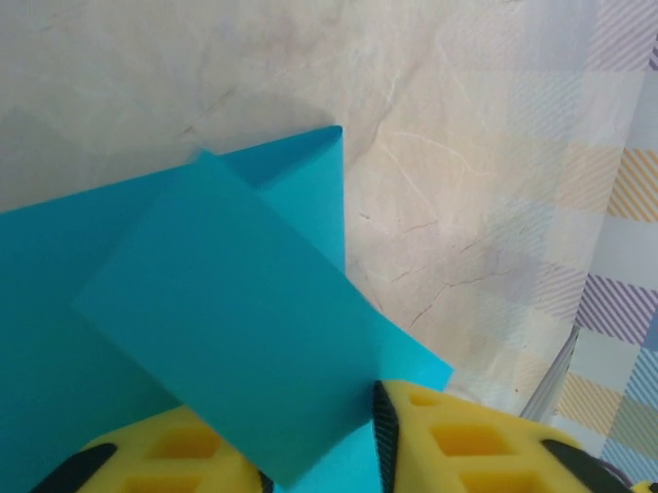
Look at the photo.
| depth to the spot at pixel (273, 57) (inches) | 3.2 |
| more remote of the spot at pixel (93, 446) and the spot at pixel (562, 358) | spot at pixel (562, 358) |
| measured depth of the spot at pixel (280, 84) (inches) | 3.3 |
